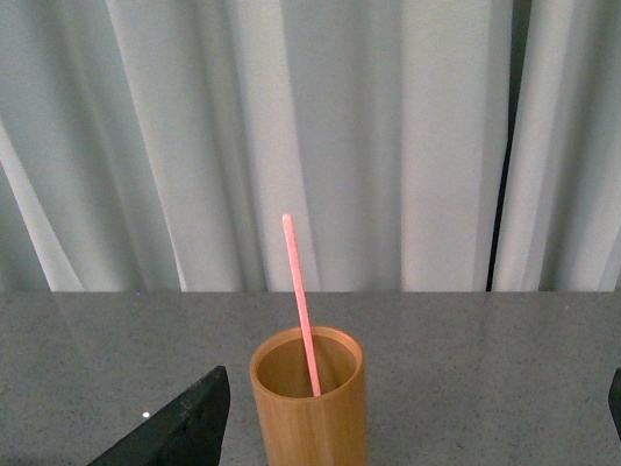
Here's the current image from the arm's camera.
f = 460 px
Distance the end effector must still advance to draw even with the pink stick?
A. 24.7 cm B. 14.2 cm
A
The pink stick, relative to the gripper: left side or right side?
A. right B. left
B
